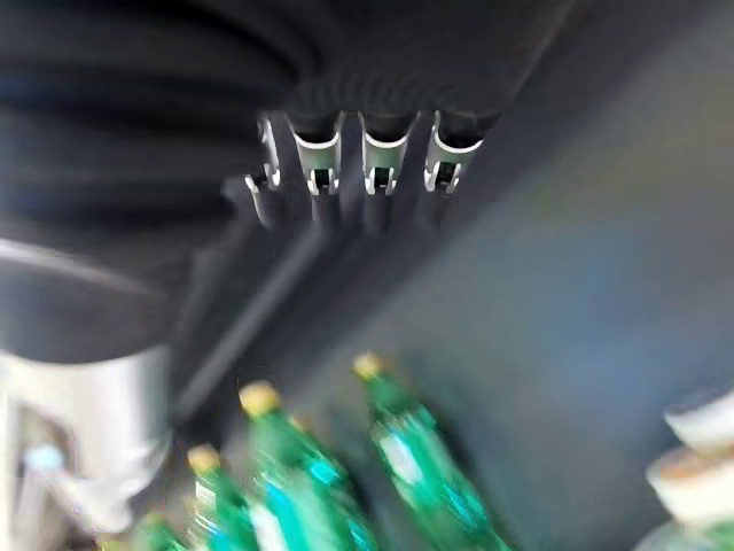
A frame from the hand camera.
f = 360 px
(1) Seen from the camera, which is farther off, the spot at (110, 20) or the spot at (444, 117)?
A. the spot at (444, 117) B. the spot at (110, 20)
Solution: A
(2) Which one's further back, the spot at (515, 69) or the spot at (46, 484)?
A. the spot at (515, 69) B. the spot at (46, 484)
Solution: B
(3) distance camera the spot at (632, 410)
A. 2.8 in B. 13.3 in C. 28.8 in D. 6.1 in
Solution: D
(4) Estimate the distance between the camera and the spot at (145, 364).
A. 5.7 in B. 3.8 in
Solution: A
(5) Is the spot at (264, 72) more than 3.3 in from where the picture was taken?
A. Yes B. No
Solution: B
